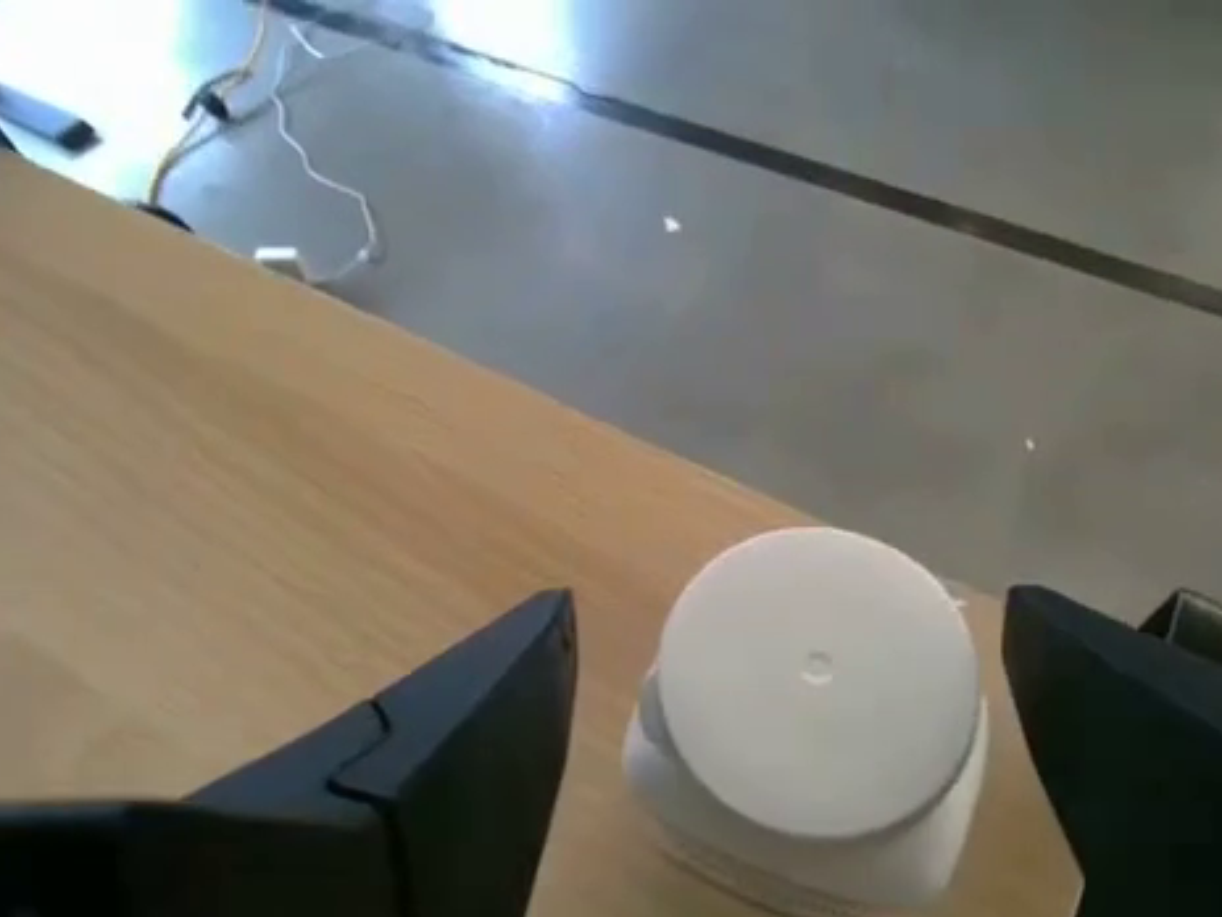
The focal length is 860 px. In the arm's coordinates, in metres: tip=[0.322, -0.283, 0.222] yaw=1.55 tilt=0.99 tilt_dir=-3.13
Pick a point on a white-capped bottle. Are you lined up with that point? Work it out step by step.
White-capped bottle: at (815, 691)
Going straight down, the gripper lands at: (805, 618)
Error right in the image ≈ 0.000 m
Error up in the image ≈ -0.011 m
Image right, in the arm's axes = (cos(yaw), sin(yaw)) = (cos(1.55), sin(1.55)) = (0.021, 1.000)
Image up, in the arm's axes = (-sin(yaw), cos(yaw)) = (-1.000, 0.021)
Move = error right × image right + error up × image up = 0.000 × (0.021, 1.000) + (-0.011) × (-1.000, 0.021) = (0.011, 0.000) m
New position = tip + move = (0.322, -0.283) + (0.011, 0.000) = (0.333, -0.283) m
Length of the move = √(0.011² + 0.000²) = 0.011 m
Lined up (within 0.02 m)? 0.011 < 0.02, so yes
